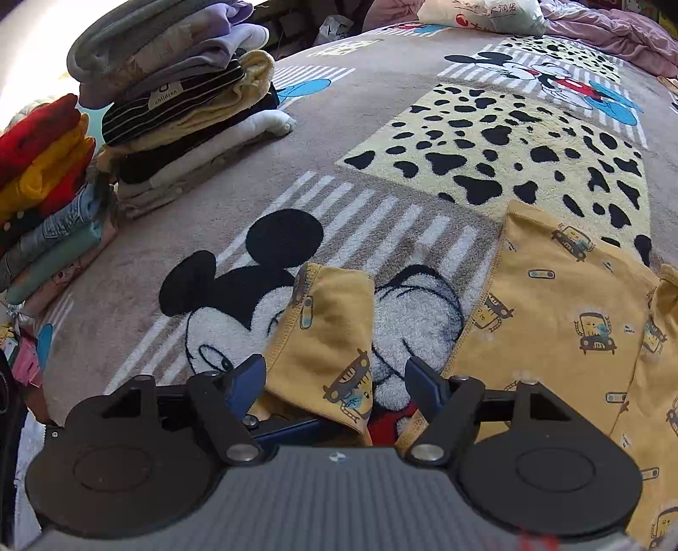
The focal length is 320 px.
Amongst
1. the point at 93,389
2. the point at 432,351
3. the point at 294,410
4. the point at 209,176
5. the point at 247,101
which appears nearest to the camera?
the point at 294,410

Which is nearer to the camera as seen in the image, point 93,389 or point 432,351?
point 432,351

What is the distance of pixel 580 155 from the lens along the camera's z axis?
0.230 m

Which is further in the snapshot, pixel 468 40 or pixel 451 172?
pixel 468 40

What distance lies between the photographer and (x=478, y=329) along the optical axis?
169mm

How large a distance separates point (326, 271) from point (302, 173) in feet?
0.504

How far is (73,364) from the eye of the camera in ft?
0.788

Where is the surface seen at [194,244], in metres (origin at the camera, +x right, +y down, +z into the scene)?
(-0.135, -0.040, 0.281)

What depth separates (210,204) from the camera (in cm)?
31.6

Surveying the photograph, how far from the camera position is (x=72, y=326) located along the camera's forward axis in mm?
270

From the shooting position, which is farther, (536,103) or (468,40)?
(468,40)

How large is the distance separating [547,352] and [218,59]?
37.1 cm

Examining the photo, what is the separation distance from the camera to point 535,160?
0.781 feet

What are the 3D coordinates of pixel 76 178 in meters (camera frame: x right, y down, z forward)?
(-0.341, -0.143, 0.294)

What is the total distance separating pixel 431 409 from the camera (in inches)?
3.94

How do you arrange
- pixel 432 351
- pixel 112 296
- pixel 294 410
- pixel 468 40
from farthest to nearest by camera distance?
1. pixel 468 40
2. pixel 112 296
3. pixel 432 351
4. pixel 294 410

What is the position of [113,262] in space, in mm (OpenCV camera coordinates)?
(-261, -29, 305)

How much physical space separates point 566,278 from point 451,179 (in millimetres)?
128

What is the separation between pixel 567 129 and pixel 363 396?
36.5 centimetres

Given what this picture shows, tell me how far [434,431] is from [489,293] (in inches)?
5.60

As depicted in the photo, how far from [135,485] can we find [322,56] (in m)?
0.784

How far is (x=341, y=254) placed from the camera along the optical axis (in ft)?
0.751

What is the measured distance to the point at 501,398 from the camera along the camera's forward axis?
0.277 ft
